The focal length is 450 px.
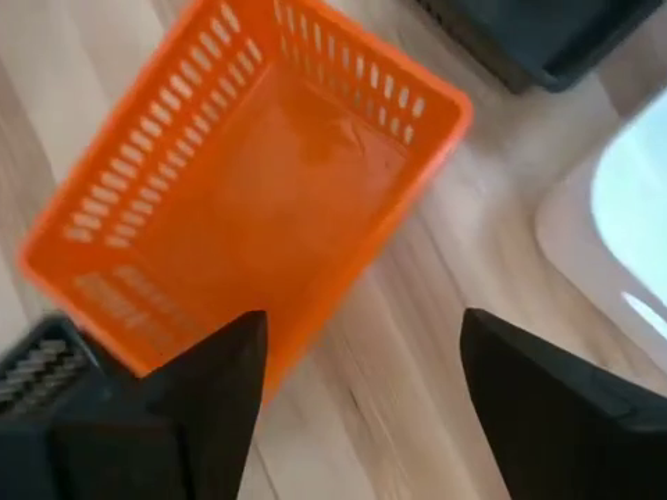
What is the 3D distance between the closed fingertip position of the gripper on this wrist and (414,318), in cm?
11.3

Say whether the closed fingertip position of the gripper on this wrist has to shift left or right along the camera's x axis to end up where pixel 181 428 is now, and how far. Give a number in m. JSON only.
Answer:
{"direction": "left", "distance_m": 0.026}

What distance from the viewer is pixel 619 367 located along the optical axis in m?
0.21

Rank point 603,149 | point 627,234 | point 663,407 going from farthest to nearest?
1. point 627,234
2. point 603,149
3. point 663,407

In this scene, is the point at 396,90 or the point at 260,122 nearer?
the point at 396,90

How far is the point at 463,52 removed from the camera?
22.0cm

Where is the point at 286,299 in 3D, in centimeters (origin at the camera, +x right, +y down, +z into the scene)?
(-2.3, 2.4, 22.2)

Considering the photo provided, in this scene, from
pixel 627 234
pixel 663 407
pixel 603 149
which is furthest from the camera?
pixel 627 234

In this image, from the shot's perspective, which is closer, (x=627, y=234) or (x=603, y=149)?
(x=603, y=149)

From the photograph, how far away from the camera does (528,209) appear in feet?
0.70

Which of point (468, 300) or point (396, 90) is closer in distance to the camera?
point (396, 90)

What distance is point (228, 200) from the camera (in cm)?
22.8

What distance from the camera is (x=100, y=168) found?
0.602ft

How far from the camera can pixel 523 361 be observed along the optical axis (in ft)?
0.26

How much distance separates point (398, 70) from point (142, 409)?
0.478ft

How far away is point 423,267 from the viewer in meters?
0.22

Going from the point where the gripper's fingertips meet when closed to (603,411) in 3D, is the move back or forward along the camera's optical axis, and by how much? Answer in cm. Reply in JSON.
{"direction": "back", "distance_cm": 4.9}

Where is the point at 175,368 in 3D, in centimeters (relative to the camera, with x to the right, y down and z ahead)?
(-2.6, 1.9, 7.3)

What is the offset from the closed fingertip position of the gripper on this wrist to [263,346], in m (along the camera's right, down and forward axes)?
(-0.022, 0.001, -0.015)

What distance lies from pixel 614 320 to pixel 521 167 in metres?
0.08

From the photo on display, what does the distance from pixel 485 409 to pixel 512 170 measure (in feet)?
0.49

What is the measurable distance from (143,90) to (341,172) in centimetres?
9.5

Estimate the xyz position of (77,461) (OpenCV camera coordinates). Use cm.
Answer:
(-2.2, 1.8, 3.7)

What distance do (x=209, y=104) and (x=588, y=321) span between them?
0.670ft

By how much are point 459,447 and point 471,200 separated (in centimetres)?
11.7

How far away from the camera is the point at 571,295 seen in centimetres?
20.9

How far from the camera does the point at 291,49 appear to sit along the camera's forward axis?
209 mm
